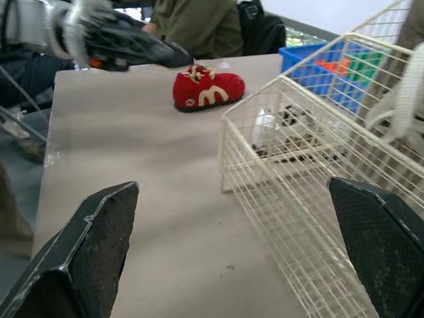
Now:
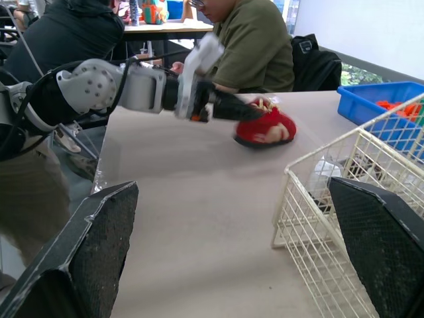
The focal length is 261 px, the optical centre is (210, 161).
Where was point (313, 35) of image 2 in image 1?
[258, 0]
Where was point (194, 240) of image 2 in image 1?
[150, 194]
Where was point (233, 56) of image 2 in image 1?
[181, 22]
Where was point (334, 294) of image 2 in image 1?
[274, 221]
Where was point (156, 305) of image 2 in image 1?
hidden
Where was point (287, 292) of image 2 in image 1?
[235, 225]
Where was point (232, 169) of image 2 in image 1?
[183, 131]
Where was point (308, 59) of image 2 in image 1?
[255, 25]
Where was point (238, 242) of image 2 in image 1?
[191, 191]
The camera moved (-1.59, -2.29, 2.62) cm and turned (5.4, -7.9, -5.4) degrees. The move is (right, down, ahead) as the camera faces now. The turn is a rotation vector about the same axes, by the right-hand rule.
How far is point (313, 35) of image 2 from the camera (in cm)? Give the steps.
In image 1: (258, 0)
Lens distortion: small
With the camera's turn undone = (258, 0) rotated by (-5.4, 7.9, 5.4) degrees = (307, 34)
Disparity in x = 307 − 313 = -6 px, too small to triangulate
Depth by eye ≈ 98.6 cm
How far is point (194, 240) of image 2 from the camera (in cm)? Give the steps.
In image 1: (150, 194)
Lens distortion: small
With the camera's turn undone = (150, 194) rotated by (-5.4, 7.9, 5.4) degrees = (182, 214)
Disparity in y = 214 − 240 = -26 px
Pixels from centre = 214 − 161 = 53 px
Depth = (focal length × move down − pixels from centre × move ahead) / disparity = (261 × (-2.29) − 53 × 2.62) / (-26) = (-597.69 − 138.86) / (-26) = -736.55 / (-26) = 28.3 cm
